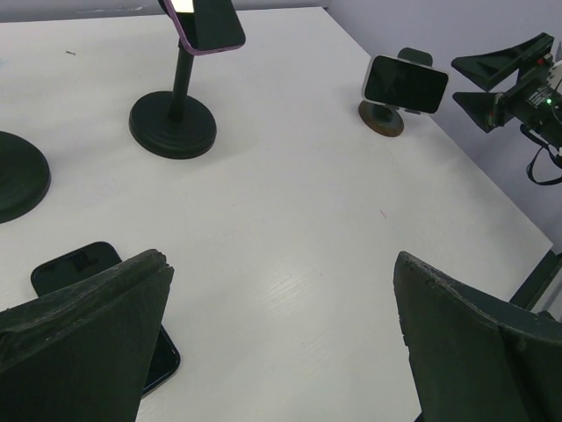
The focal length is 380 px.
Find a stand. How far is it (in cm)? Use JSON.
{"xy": [170, 120], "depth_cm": 49.3}
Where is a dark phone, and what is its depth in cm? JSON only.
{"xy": [205, 18], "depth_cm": 34.5}
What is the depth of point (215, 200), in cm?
47.1
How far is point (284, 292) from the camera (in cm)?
43.8
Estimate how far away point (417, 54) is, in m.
0.611
